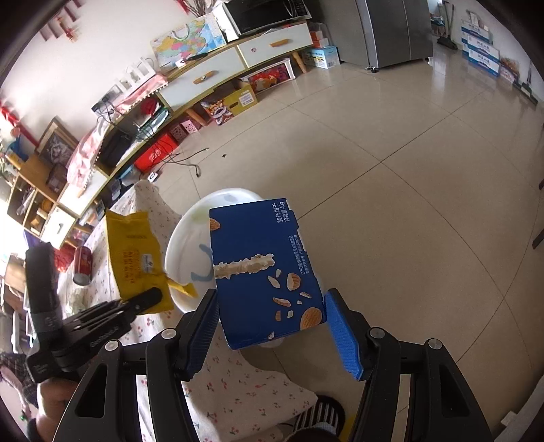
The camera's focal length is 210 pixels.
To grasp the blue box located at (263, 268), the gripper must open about 6 cm.
